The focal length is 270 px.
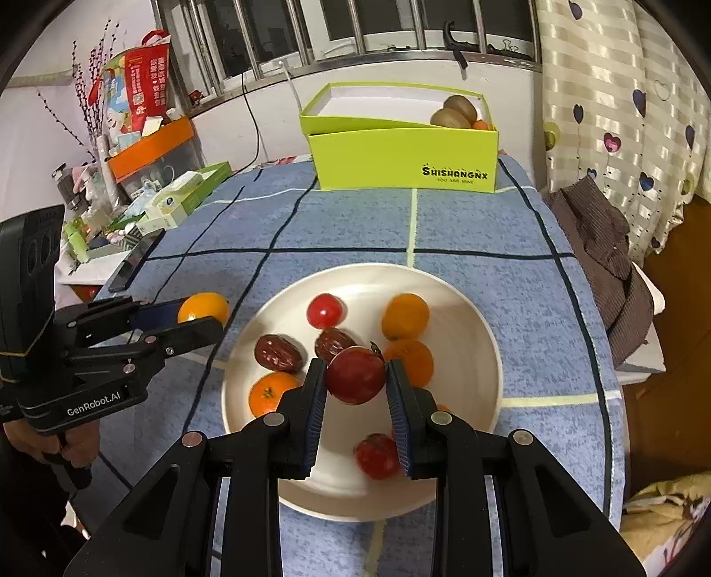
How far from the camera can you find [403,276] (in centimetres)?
22.2

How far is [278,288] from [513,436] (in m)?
0.248

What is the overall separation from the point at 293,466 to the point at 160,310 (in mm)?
154

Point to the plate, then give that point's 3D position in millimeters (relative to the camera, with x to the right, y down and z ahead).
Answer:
(480, 322), at (87, 17, 175)

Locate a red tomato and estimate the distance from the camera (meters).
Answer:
(355,374), 0.108 meters

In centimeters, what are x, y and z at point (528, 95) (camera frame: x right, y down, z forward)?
(40.1, -46.7, 39.9)

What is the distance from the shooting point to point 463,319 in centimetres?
18.8

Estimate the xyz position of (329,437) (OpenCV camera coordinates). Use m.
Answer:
(-0.017, 0.093, 0.164)

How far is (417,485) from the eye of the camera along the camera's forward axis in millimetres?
125

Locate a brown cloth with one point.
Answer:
(608,248)

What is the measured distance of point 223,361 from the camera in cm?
22.3

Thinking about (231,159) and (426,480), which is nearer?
(426,480)

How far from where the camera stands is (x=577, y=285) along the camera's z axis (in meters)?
0.198

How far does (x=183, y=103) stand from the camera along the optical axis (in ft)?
1.837

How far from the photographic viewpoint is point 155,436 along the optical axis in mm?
177

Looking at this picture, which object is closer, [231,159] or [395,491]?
[395,491]

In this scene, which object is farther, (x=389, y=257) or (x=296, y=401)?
(x=389, y=257)

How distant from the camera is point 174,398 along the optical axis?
20.3 cm

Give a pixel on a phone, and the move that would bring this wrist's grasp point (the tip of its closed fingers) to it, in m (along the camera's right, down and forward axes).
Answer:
(135,259), offset (-0.412, -0.108, 0.261)

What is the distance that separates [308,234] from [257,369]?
0.186 m

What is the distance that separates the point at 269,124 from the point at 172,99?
1.202ft
